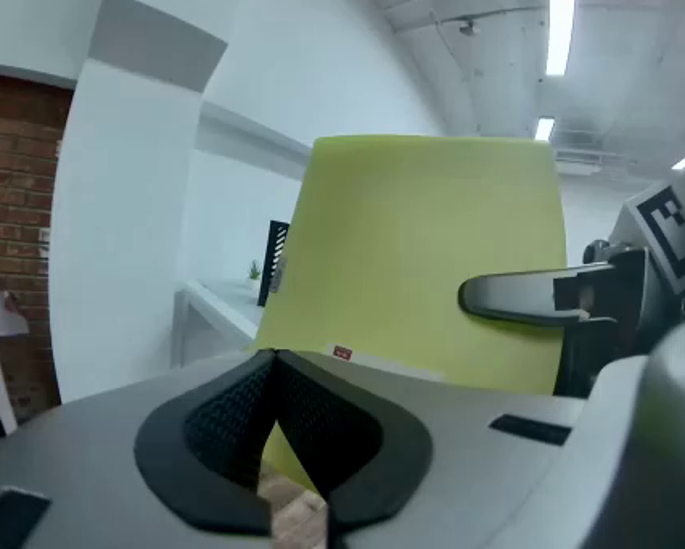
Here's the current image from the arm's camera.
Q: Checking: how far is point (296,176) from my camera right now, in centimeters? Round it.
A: I'd estimate 133cm.
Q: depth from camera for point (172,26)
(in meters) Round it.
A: It's about 0.35m away.
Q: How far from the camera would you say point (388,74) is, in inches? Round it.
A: Depth: 70in.
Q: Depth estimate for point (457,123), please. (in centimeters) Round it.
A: Maybe 362cm.
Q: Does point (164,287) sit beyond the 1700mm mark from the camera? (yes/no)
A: No.
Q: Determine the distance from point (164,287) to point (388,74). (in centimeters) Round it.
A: Around 236cm, point to point.
